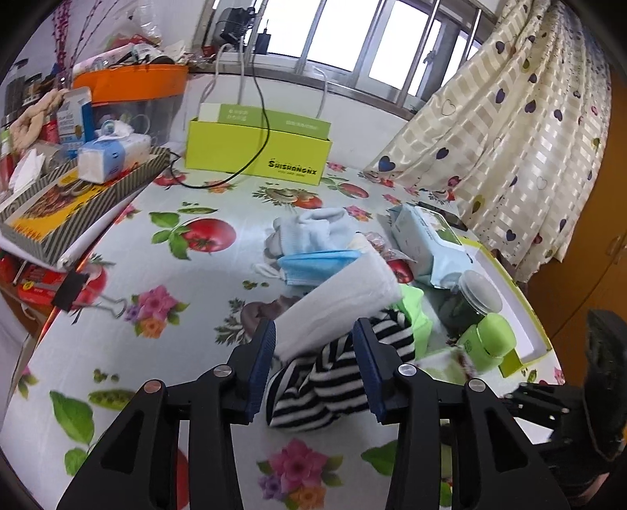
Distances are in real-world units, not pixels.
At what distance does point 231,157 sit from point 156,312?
329 millimetres

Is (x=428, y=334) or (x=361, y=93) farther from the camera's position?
(x=361, y=93)

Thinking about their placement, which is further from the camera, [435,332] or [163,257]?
[435,332]

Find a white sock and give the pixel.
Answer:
(337, 302)

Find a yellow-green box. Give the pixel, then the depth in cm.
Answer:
(225, 147), 38.3 cm

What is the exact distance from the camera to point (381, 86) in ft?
1.788

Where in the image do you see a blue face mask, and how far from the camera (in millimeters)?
(314, 265), 222 millimeters

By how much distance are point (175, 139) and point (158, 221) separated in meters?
0.427

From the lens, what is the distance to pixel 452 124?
49.1 cm

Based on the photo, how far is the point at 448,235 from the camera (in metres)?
0.310

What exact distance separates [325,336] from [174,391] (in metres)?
0.106

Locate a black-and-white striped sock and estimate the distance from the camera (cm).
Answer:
(325, 388), 13.1 cm

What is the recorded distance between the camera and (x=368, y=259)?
16.0 cm

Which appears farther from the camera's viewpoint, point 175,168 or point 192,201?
point 175,168

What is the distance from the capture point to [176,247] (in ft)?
0.781

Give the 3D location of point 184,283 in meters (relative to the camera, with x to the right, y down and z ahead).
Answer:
(-0.122, 0.019, 0.208)

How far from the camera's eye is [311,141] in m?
0.405

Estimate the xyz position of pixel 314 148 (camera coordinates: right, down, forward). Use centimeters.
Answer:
(0.6, -21.6, 41.6)

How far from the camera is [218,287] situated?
0.711ft

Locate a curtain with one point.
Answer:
(510, 137)

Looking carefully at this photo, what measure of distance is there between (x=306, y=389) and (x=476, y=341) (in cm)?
18.4

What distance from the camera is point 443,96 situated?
0.466m
